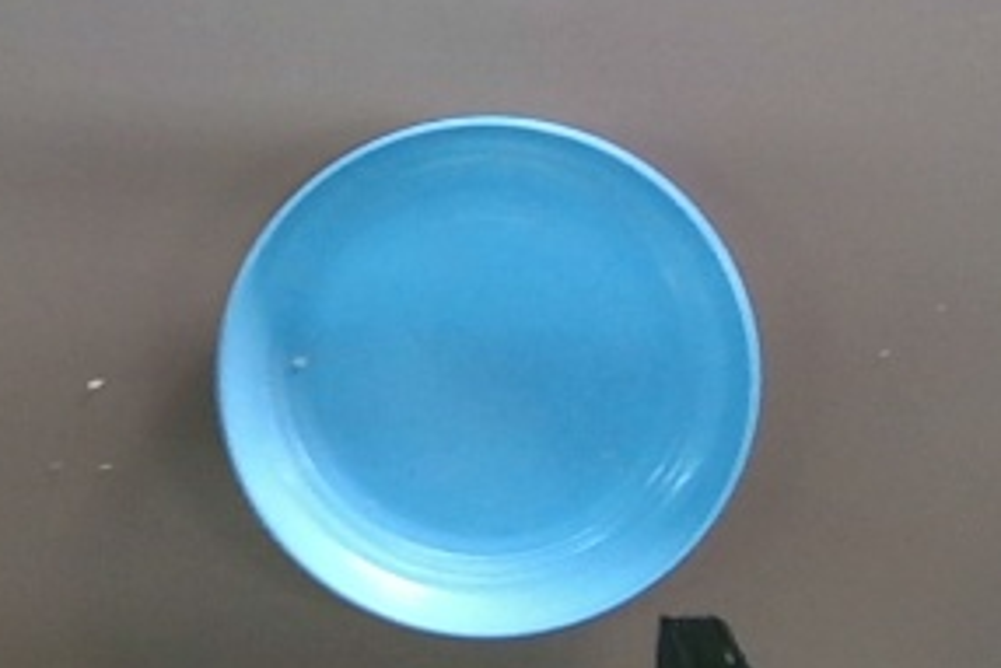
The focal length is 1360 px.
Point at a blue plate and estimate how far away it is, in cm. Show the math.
Location: (491, 340)
Opposite edges: (218, 377), (757, 377)
Apparent size = 757 − 218 = 539 px
Real size ≈ 19.8 cm
Depth = focal length × real size / apparent size = 1360 × 19.8 / 539 = 50.0 cm
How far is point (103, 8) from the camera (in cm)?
51.1
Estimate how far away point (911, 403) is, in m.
0.521
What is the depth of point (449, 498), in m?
0.522
